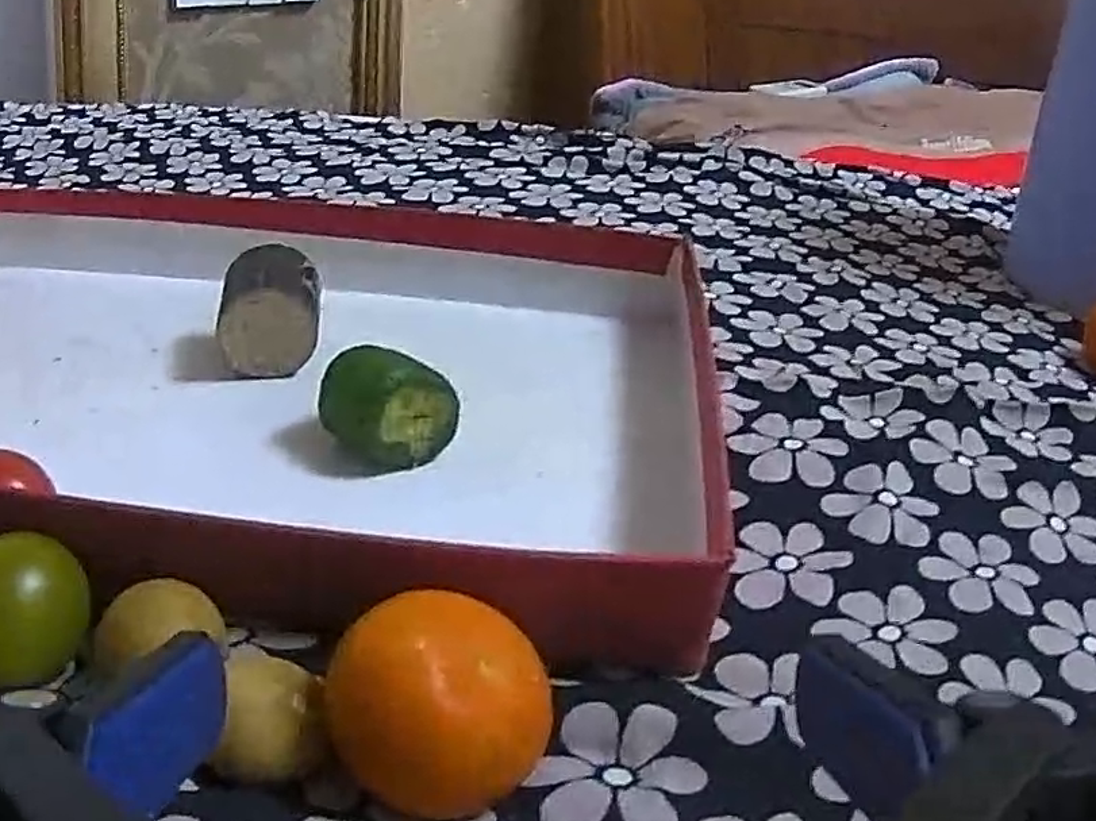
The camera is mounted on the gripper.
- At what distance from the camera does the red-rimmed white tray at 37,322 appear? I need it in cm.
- 35.4 centimeters
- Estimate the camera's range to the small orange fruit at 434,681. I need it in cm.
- 17.1 centimeters
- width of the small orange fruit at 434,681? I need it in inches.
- 1.6 inches
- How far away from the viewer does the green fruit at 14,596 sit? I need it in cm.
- 19.1 centimeters
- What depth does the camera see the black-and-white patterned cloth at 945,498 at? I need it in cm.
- 28.4 centimeters
